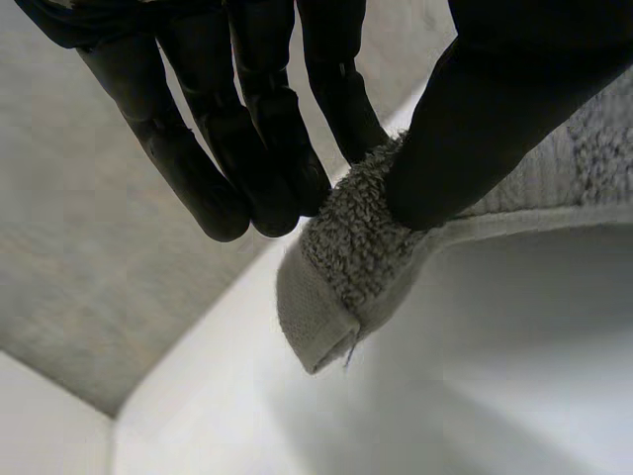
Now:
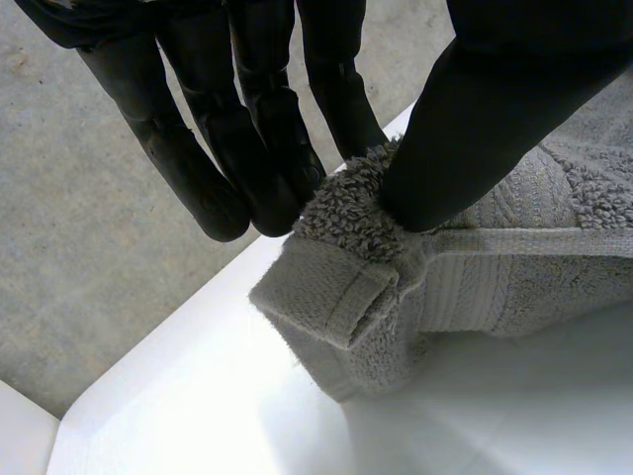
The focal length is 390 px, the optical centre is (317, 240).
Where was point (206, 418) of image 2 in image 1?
[317, 397]
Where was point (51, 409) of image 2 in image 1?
[103, 407]
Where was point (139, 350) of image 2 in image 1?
[195, 334]
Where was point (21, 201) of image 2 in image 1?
[48, 167]
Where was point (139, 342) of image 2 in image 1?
[193, 326]
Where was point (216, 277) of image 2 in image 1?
[272, 246]
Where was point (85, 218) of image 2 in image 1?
[121, 184]
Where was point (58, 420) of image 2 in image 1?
[111, 419]
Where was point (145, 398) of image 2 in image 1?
[219, 384]
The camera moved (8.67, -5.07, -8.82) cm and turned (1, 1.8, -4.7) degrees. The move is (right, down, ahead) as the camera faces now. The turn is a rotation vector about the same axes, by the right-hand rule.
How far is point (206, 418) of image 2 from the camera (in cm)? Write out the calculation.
In image 1: (317, 397)
Lens distortion: small
Without the rotation = (317, 397) rotated by (-1, -1.8, 4.7) degrees = (291, 404)
Parallax in x = 291 - 206 = 85 px
Pixels from centre = 291 - 317 = -26 px
Depth = (focal length × move right - pixels from centre × move ahead) / parallax = (390 × 8.67 - (-26) × (-8.82)) / 85 = (3381.3 - 229.32) / 85 = 3151.98 / 85 = 37.1 cm
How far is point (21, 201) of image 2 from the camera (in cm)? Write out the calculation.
In image 1: (48, 167)
Lens distortion: small
Without the rotation = (48, 167) rotated by (-1, -1.8, 4.7) degrees = (37, 150)
Parallax in y = 150 - 201 = -51 px
Pixels from centre = 150 - 240 = -90 px
Depth = (focal length × move down - pixels from centre × move ahead) / parallax = (390 × (-5.07) - (-90) × (-8.82)) / (-51) = (-1977.3 - 793.8) / (-51) = -2771.1 / (-51) = 54.3 cm
